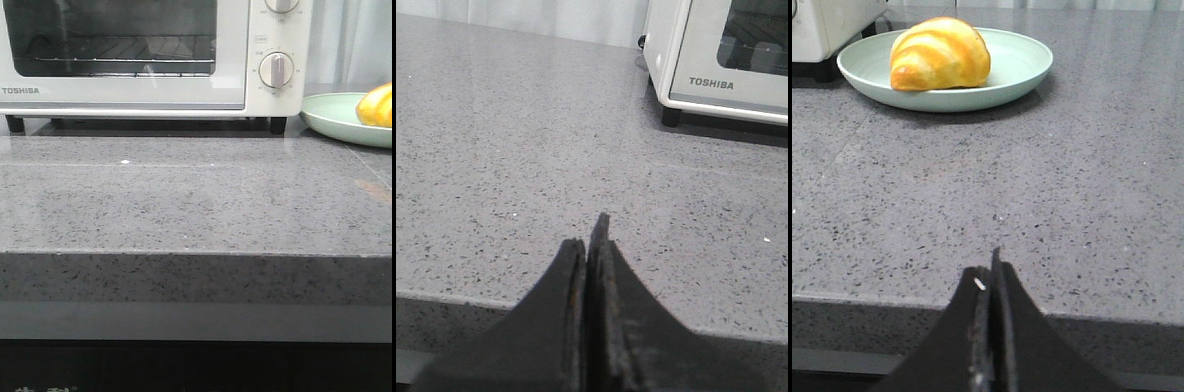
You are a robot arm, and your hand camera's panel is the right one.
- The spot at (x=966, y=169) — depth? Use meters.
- approximately 0.263m
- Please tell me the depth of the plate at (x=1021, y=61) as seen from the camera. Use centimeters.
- approximately 40.6cm
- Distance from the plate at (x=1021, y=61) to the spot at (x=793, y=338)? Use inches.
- approximately 12.6in
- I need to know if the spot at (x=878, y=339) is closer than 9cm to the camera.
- nope
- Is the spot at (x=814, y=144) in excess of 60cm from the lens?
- nope
